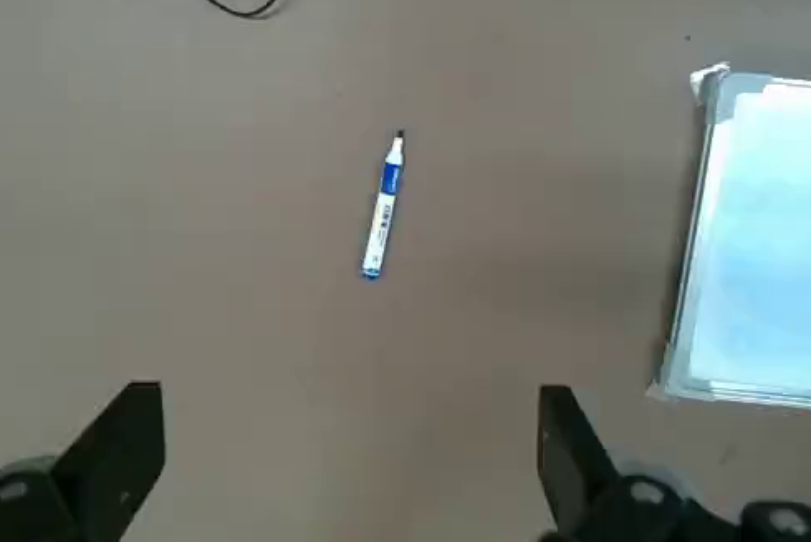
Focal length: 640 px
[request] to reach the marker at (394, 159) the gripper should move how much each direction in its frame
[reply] Right by 0.7 centimetres, up by 2.1 centimetres and forward by 42.3 centimetres.
